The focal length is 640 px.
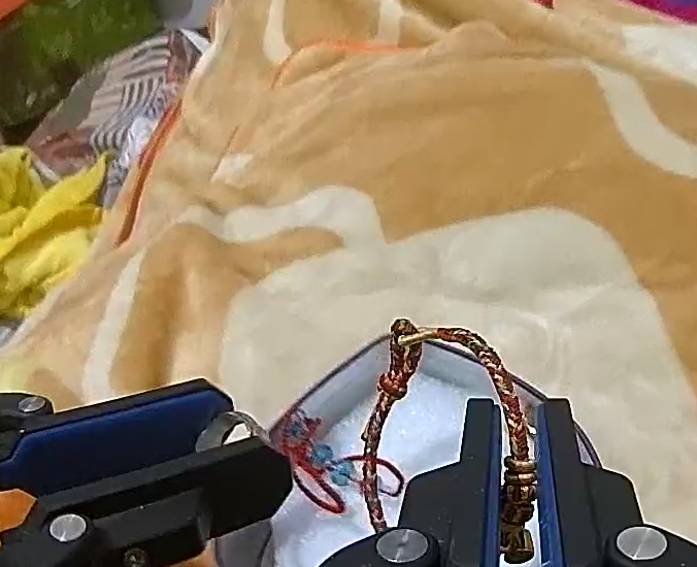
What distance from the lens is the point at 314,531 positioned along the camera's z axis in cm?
16.4

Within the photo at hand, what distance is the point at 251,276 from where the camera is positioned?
0.934 ft

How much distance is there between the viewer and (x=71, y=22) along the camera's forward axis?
57.46 inches

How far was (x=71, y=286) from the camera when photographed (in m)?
0.39

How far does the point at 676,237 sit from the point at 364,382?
0.418 feet

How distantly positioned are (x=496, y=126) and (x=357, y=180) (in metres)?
0.07

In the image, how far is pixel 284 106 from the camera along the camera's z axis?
1.609 ft

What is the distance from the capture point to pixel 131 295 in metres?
0.29

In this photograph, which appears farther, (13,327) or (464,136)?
(13,327)

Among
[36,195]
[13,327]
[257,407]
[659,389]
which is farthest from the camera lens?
[36,195]

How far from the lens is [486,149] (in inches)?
10.64

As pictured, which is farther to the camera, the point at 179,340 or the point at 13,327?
the point at 13,327

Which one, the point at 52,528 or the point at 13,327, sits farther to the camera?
the point at 13,327

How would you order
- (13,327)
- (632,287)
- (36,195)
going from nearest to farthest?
(632,287), (13,327), (36,195)

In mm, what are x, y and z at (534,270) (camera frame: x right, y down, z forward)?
(69, -5, 231)

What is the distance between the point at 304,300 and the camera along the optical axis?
0.27 meters

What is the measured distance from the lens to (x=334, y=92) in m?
0.35

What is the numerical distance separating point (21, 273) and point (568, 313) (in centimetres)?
50.8

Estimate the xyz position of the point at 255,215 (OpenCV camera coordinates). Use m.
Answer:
(-0.047, -0.033, 0.313)

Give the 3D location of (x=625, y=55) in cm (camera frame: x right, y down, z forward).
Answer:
(20.7, -17.9, 43.6)

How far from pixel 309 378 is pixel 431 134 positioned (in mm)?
127

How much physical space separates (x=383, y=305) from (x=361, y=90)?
0.447 ft

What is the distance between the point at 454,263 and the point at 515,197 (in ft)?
0.12
